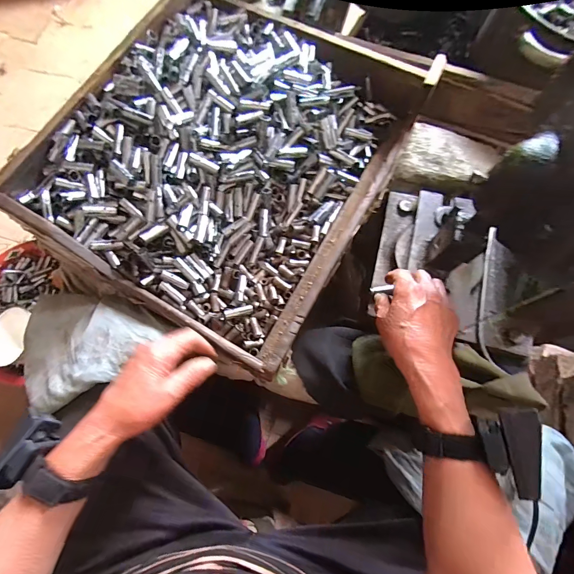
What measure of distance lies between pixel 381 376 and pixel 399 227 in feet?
0.744

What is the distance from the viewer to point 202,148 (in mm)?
442

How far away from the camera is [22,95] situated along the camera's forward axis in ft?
3.905

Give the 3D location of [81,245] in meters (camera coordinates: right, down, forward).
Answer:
(-0.248, -0.049, 0.384)

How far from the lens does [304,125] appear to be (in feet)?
1.531

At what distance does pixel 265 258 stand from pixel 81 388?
286mm

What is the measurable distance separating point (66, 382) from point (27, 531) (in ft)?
0.559

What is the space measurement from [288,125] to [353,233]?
167 mm

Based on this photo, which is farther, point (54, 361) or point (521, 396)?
point (521, 396)

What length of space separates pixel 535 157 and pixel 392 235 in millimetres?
214

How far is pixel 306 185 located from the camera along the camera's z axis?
19.05 inches

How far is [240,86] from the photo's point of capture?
448mm

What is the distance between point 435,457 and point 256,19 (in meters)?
0.593

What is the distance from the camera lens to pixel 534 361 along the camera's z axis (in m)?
0.633

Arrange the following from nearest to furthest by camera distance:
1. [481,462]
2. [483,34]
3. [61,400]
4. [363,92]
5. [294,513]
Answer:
[481,462] < [61,400] < [363,92] < [483,34] < [294,513]

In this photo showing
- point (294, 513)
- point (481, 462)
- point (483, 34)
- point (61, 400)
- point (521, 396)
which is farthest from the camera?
point (294, 513)

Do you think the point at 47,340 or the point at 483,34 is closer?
the point at 47,340

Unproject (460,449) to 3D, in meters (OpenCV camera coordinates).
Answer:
(0.151, 0.145, 0.305)

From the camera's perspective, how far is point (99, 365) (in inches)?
14.83

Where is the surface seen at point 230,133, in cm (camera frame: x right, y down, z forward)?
(-7.7, -19.8, 44.9)

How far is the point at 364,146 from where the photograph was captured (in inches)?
20.08

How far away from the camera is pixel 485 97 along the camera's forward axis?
59.8 centimetres

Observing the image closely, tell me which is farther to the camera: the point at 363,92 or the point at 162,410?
the point at 363,92
